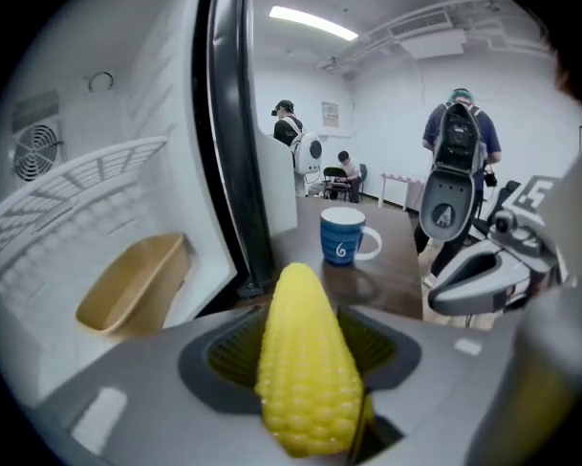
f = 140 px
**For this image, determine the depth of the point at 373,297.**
7.3 inches

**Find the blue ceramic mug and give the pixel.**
345,237

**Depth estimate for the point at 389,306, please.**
6.6 inches

